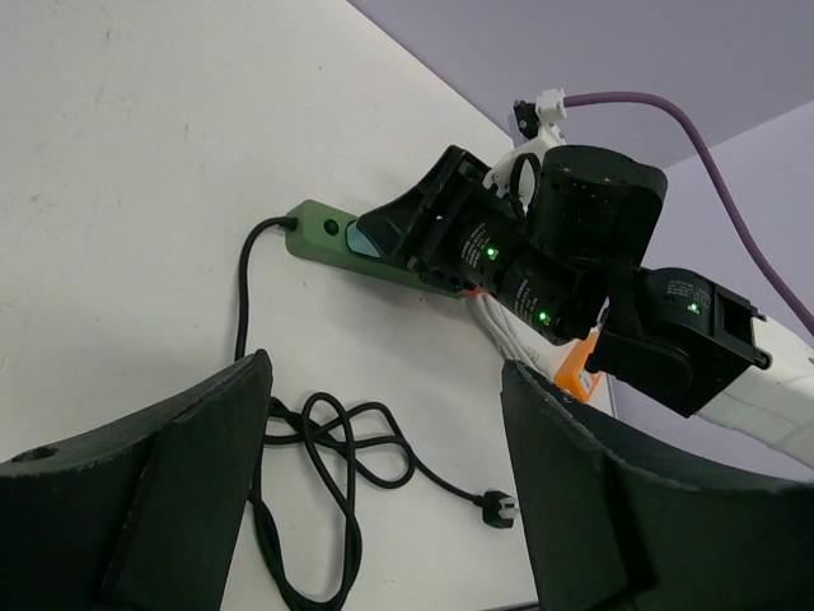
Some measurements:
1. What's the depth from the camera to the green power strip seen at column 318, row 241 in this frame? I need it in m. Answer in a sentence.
From where the picture was taken, the green power strip seen at column 318, row 241 is about 0.444 m away.
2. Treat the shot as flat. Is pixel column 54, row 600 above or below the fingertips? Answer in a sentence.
In the shot, pixel column 54, row 600 is below the fingertips.
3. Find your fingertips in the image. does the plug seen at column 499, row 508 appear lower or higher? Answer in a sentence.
The plug seen at column 499, row 508 is lower in the image.
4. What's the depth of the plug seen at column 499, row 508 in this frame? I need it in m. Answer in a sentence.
From where the picture was taken, the plug seen at column 499, row 508 is about 0.529 m away.
